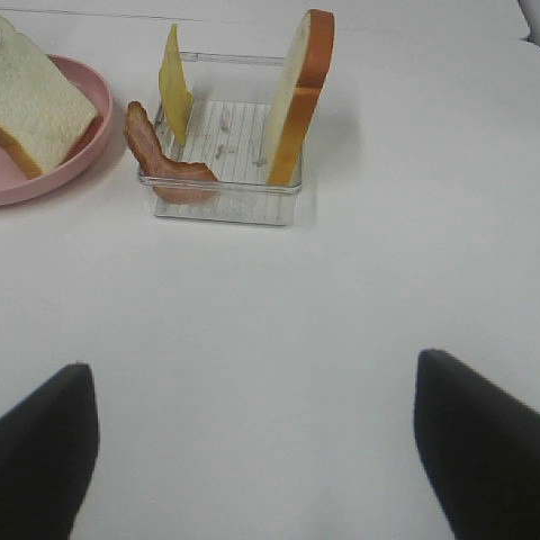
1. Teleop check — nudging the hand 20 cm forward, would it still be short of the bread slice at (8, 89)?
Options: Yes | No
Yes
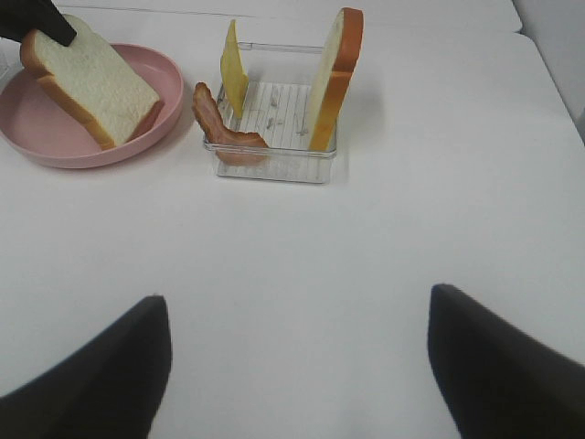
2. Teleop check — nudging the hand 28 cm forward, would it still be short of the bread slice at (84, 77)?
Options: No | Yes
Yes
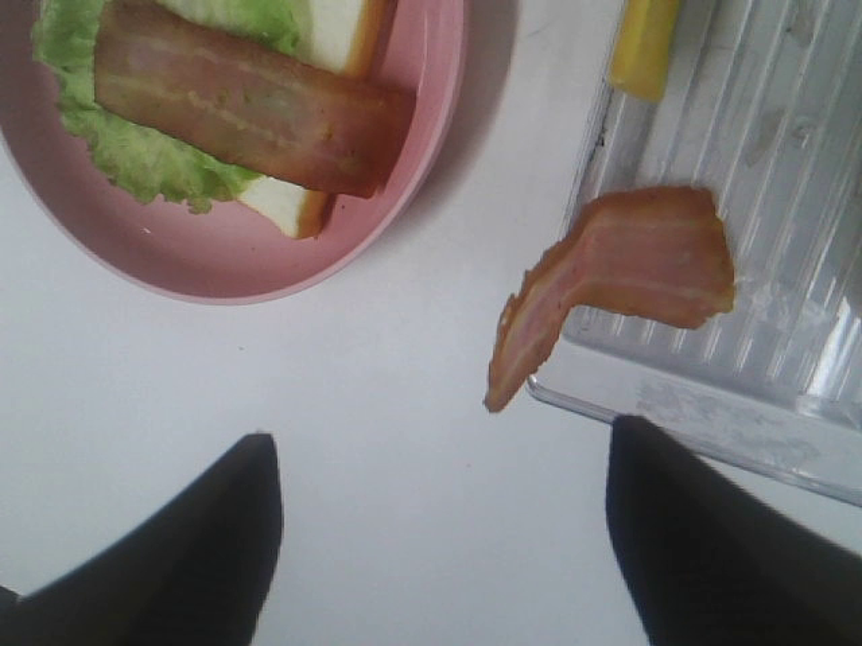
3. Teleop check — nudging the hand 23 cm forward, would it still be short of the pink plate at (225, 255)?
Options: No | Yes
No
